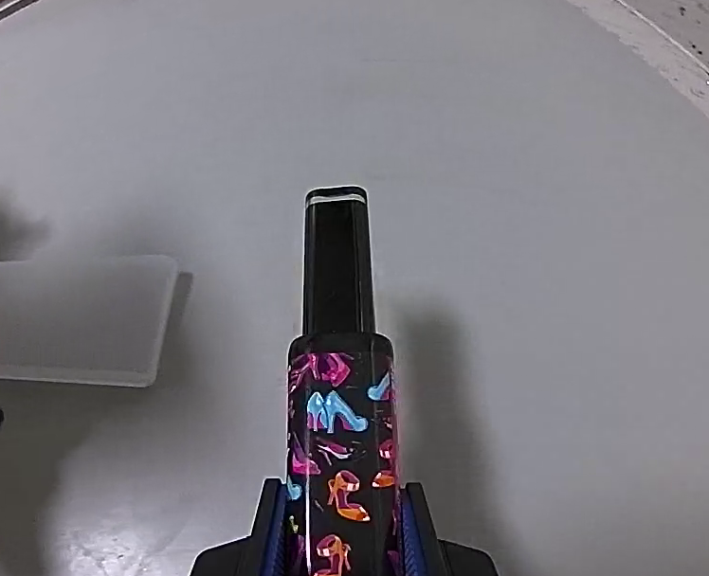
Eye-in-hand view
**Question:** distance from camera to the spot at pixel <399, 223>? In millimeters, please. Answer in JSON.
**Answer:** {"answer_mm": 219}

**Question:** Which is closer to the camera if you compare the spot at pixel <112, 476> and the spot at pixel <320, 178>? Answer in JSON.
**Answer:** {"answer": "spot at pixel <112, 476>"}

**Question:** how far away is the spot at pixel <389, 527> from the camera in this shot
In millimeters, please. Answer in JSON.
**Answer:** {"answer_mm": 99}

**Question:** Tell me the distance from the camera to the spot at pixel <4, 278>. In millimeters, please. Answer in JSON.
**Answer:** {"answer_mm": 214}

**Question:** Find the depth of the spot at pixel <23, 262>. In millimeters, please. Answer in JSON.
**Answer:** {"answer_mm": 218}

